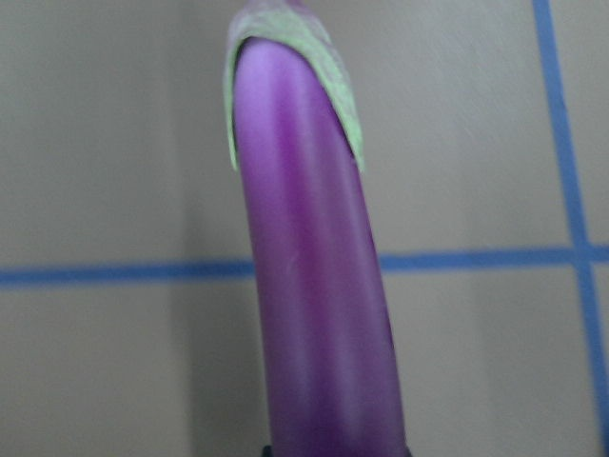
Q: What's the z-distance of pixel (599, 244) from the camera? Roughly is fine.
A: 24 cm
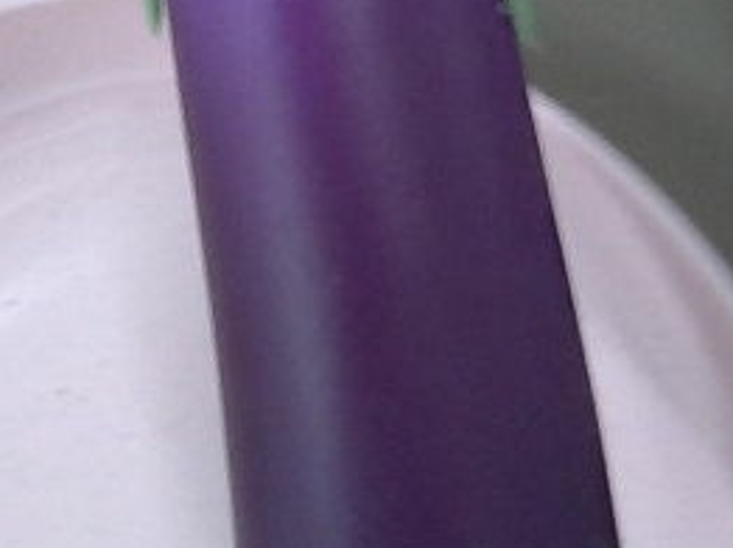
Q: What's the z-distance of the eggplant seen at (387, 457) from the camera? Roughly is fine.
A: 9 cm
